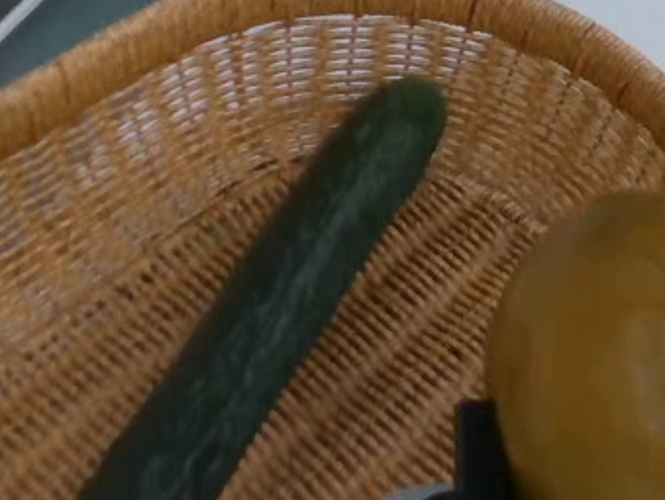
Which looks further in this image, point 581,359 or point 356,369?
point 356,369

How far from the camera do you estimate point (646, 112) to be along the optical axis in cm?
44.8

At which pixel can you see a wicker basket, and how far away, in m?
[20, 295], 0.451 m

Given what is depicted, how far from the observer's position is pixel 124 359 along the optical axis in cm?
44.4

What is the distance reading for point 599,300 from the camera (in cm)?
15.8

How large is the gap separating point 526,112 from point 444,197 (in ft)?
0.160

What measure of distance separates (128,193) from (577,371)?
1.122 ft

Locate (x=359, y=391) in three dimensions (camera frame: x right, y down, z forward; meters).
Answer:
(0.010, 0.052, 0.434)

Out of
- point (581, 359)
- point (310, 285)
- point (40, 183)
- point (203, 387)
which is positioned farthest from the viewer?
point (40, 183)

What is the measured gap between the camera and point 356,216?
436 mm

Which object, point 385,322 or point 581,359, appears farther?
point 385,322

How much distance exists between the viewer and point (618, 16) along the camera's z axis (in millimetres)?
598

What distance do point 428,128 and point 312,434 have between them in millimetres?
132

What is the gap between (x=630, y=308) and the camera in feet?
0.509

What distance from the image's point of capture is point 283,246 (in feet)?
1.363

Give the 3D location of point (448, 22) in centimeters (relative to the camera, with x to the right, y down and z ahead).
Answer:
(4.7, -9.4, 48.5)

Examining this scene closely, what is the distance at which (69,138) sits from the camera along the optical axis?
45.3cm

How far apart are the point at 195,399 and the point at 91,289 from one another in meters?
0.111

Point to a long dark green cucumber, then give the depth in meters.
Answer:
(203, 397), 0.366 meters
